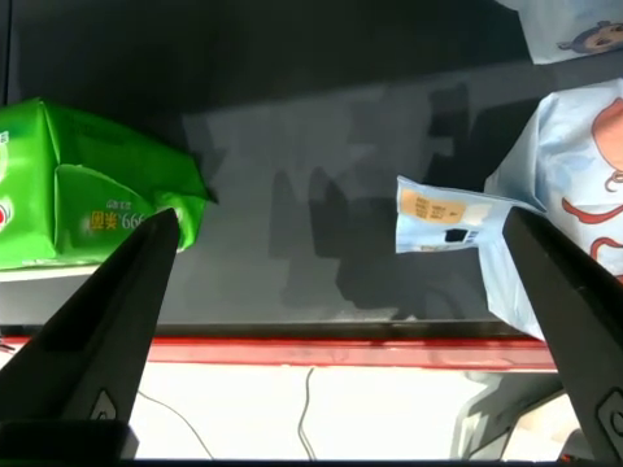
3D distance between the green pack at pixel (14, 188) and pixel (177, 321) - 113 millimeters
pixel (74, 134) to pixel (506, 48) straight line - 208 millimeters
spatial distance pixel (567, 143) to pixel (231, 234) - 178 millimeters
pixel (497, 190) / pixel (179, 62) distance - 219 millimeters
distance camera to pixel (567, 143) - 110 millimeters
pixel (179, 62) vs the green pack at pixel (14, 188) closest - The green pack at pixel (14, 188)
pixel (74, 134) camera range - 170 millimeters
